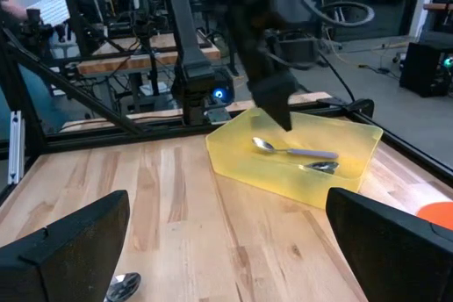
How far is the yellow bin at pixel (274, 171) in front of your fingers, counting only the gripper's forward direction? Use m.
0.305

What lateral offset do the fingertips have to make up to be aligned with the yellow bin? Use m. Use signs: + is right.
+0.089

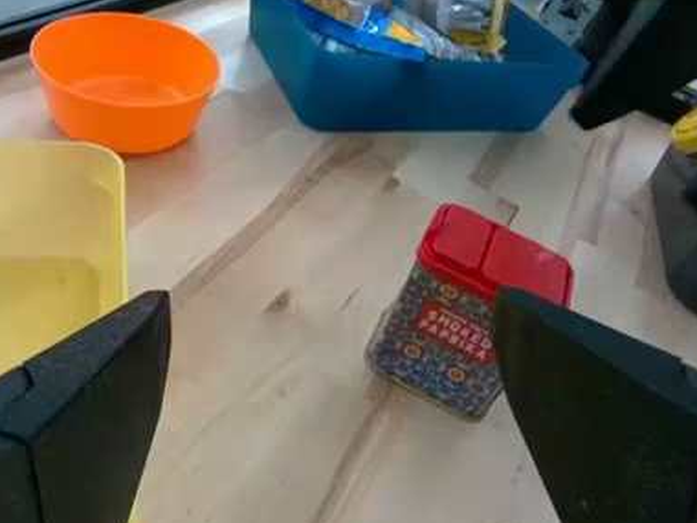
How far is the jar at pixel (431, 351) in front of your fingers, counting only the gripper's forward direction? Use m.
0.143

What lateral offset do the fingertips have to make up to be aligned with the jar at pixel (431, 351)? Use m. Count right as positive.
+0.060

